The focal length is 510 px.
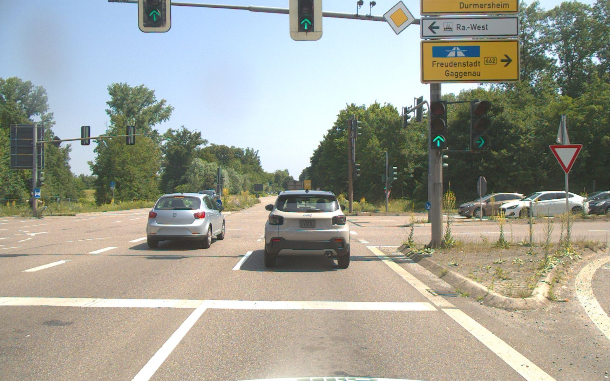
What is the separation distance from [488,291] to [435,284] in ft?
4.37

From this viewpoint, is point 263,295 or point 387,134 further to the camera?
point 387,134

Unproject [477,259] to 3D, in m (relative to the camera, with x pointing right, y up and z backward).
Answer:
(3.49, -1.44, -10.70)

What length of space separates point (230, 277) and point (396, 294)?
307 cm

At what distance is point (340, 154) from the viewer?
76.9m

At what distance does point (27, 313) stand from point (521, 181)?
4751 cm

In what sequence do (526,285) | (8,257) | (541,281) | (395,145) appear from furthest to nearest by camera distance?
(395,145) > (8,257) > (541,281) > (526,285)

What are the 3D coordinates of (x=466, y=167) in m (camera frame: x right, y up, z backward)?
(15.32, 1.89, -50.09)

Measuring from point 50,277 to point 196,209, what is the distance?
436 cm

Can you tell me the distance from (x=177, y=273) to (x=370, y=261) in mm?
4269

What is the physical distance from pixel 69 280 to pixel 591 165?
48.7 m

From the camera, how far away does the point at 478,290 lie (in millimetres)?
7750

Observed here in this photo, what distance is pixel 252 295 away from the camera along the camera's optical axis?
7.69 meters

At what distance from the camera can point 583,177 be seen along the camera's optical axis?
4697cm

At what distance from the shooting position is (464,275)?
8792 millimetres

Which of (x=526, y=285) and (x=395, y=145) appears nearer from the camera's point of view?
(x=526, y=285)

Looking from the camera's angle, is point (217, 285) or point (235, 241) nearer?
point (217, 285)

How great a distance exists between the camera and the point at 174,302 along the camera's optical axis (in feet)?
23.3

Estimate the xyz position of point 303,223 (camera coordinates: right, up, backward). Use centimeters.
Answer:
(-13, -65, -991)

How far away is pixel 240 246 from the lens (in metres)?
14.5

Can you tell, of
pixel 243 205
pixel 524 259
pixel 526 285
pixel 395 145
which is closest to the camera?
pixel 526 285

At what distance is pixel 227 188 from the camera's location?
43.2 m

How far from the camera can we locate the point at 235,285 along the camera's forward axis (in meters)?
8.37
